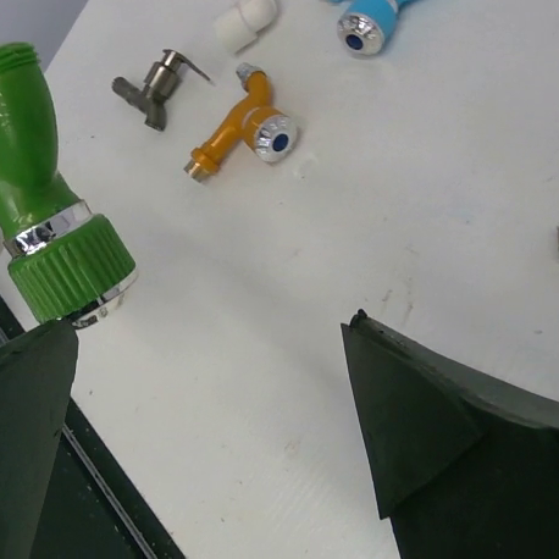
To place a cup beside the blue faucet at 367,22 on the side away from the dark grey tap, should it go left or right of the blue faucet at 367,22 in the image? Right
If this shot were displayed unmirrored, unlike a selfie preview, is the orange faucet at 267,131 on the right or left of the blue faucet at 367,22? Left
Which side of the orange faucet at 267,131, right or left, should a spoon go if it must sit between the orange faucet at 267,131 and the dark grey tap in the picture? Left
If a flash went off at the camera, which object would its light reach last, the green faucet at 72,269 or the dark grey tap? The dark grey tap
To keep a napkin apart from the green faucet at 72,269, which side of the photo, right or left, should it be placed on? Right
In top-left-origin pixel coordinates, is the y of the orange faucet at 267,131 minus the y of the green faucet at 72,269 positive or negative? Negative
